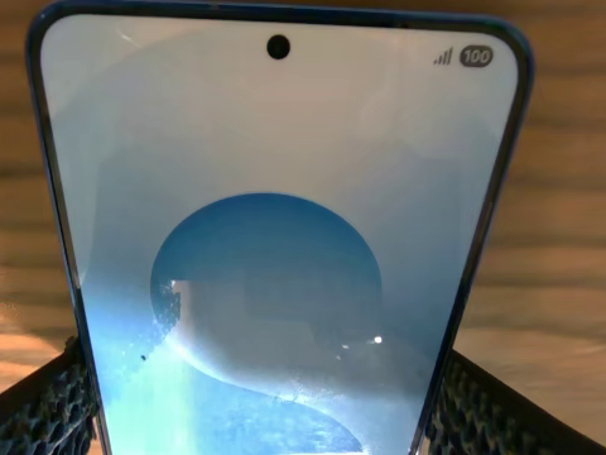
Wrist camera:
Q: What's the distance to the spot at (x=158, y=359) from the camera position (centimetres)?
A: 7.9
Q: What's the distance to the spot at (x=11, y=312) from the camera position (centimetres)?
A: 8.9
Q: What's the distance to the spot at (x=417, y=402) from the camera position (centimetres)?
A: 8.9
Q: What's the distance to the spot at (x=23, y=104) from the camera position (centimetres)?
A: 7.0
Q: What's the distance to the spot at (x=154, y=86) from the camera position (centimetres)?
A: 5.9
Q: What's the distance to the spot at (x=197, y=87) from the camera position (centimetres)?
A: 6.0
